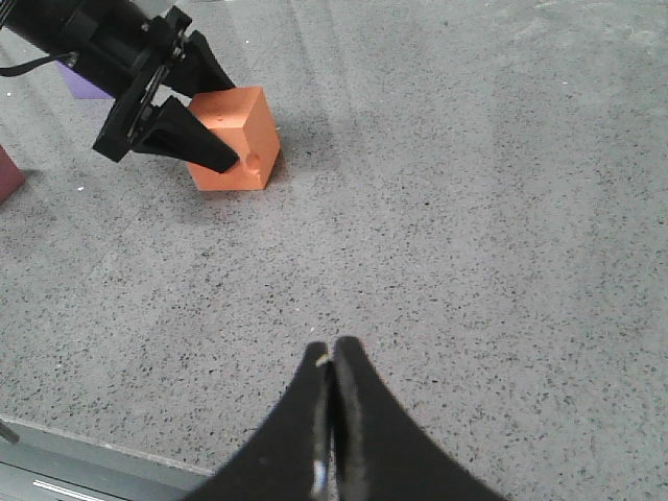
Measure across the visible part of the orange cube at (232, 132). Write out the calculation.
Real span ~ 8.3 cm
Endpoints: (232, 88), (234, 191)
Span in the image = sqrt((234 - 232)**2 + (191 - 88)**2) = 103 px
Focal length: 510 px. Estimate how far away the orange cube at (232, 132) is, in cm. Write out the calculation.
Depth = focal length * real span / span in the image = 510 * 8.3 / 103 = 41.1 cm
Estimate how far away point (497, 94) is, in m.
0.465
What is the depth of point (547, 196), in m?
0.363
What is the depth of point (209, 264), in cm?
37.5
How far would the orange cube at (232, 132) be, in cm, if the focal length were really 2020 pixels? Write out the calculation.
Depth = focal length * real span / span in the image = 2020 * 8.3 / 103 = 162.8 cm
